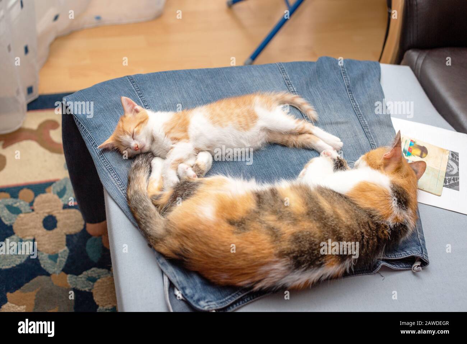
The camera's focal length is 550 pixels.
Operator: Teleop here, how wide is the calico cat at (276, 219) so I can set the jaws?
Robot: 14.2 centimeters.
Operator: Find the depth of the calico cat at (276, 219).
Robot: 73.4 centimeters.
